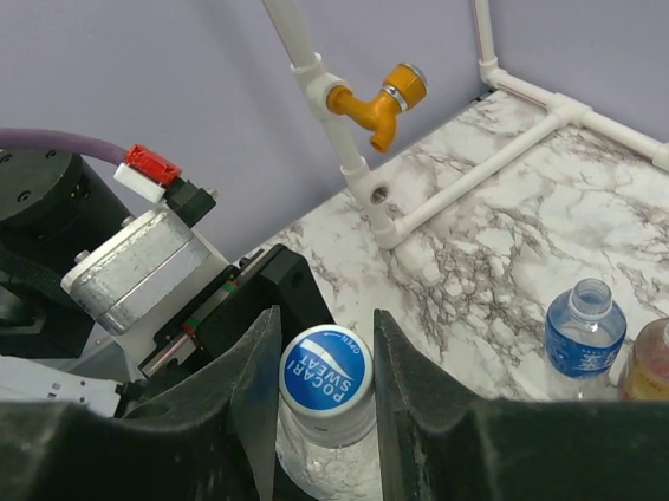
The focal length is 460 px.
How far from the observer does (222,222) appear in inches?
31.52

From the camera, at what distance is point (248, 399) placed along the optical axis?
3.16 inches

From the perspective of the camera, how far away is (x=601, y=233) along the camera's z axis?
1.989ft

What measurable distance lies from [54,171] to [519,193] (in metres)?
0.632

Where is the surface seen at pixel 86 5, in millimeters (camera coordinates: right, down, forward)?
(-283, -280, 540)

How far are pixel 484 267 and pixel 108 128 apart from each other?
0.543 meters

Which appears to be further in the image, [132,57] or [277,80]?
[277,80]

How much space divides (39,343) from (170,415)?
259 mm

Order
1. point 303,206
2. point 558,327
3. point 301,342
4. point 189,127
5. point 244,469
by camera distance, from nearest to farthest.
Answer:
point 244,469 < point 301,342 < point 558,327 < point 189,127 < point 303,206

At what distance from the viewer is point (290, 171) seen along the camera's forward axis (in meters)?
0.803

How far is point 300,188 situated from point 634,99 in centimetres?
53.0

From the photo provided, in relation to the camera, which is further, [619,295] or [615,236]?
[615,236]

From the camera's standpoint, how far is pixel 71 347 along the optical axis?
289 mm

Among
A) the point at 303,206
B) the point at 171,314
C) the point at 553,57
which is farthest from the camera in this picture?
the point at 303,206

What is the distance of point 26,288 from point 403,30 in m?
0.677

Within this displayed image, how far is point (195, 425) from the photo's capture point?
62 millimetres

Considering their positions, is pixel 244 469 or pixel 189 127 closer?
pixel 244 469

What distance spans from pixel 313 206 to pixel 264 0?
0.476m

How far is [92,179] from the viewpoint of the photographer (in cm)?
22.7

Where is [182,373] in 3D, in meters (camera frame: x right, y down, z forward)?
(-0.063, 0.052, 0.194)

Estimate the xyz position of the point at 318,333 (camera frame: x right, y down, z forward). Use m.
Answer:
(-0.004, 0.024, 0.133)

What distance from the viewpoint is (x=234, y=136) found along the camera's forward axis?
71.8 cm

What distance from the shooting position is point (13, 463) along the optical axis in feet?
0.106
